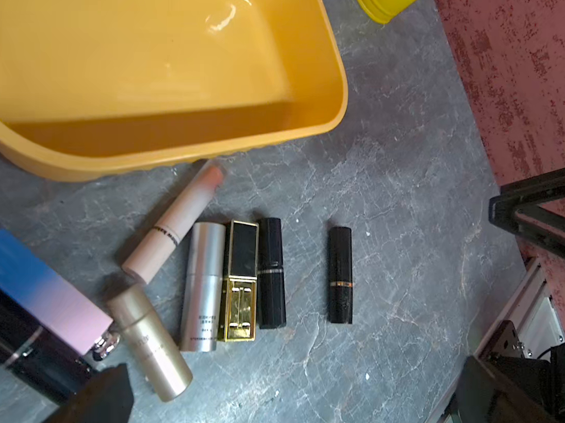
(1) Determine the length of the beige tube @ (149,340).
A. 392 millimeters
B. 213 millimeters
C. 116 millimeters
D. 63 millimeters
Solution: D. 63 millimeters
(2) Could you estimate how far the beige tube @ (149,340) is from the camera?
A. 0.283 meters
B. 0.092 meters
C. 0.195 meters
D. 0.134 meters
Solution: C. 0.195 meters
